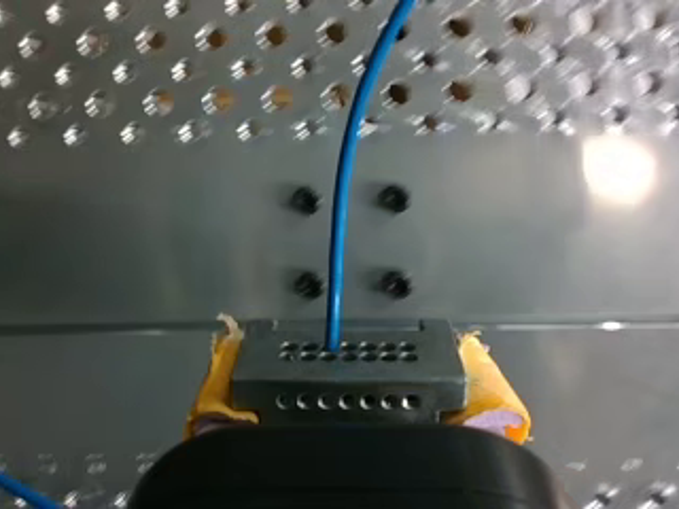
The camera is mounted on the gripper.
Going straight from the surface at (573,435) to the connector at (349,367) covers 6.0in.
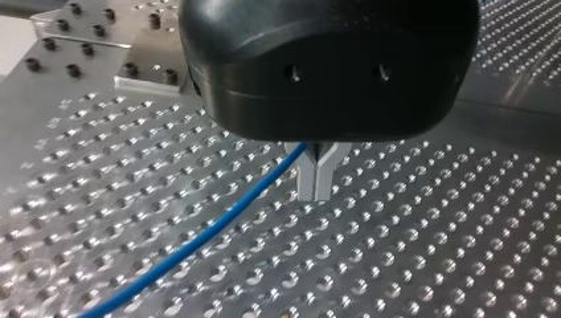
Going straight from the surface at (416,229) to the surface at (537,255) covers 3.3in.
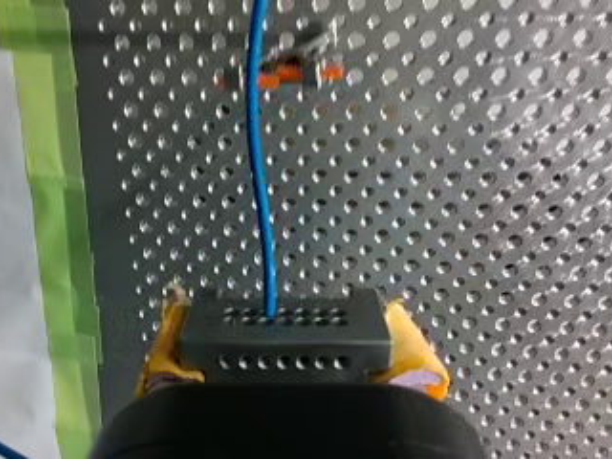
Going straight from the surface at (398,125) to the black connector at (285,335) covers 10.2in.
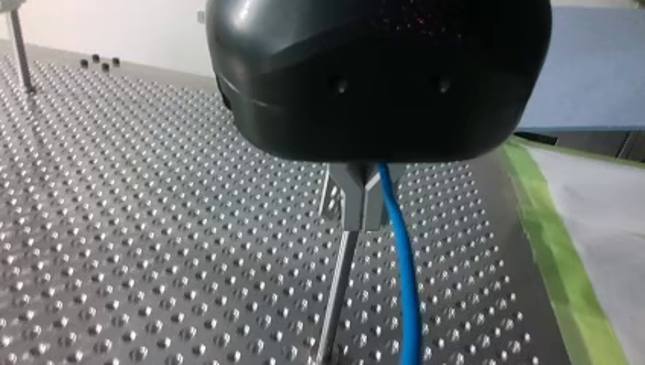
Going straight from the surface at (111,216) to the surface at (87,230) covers 0.9in.
